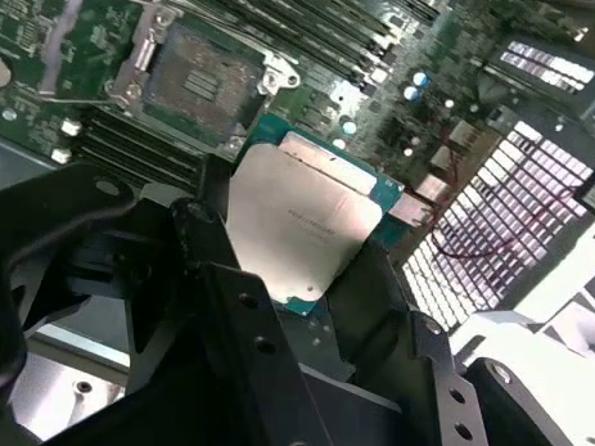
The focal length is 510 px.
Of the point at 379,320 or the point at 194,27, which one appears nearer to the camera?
the point at 379,320

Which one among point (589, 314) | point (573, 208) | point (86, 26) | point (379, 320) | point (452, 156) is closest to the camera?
point (379, 320)

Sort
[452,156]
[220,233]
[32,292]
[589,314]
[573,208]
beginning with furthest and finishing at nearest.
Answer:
[589,314] > [452,156] > [573,208] > [220,233] > [32,292]

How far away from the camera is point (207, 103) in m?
0.31

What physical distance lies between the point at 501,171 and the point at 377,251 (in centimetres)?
16.9

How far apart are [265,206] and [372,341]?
0.05 metres

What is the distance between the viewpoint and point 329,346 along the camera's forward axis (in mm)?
316

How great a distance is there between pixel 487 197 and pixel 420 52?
9.5 cm

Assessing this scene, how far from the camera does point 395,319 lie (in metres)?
0.13

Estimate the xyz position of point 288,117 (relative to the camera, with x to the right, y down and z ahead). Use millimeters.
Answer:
(-6, -66, 325)

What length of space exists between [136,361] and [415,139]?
0.860ft

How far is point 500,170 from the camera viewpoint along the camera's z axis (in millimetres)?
290

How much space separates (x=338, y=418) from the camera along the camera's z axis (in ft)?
0.27

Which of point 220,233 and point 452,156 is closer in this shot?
point 220,233

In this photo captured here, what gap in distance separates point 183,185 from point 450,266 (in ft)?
0.58

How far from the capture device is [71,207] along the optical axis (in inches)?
3.61

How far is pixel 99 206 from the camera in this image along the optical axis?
0.10 metres

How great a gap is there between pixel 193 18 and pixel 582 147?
211mm

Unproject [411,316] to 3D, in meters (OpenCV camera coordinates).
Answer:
(0.027, 0.022, 0.123)

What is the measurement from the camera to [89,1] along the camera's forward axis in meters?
0.28

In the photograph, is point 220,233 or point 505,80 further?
point 505,80

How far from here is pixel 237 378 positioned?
0.07 metres

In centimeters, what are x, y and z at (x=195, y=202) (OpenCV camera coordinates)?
(-2.3, -0.5, 11.6)
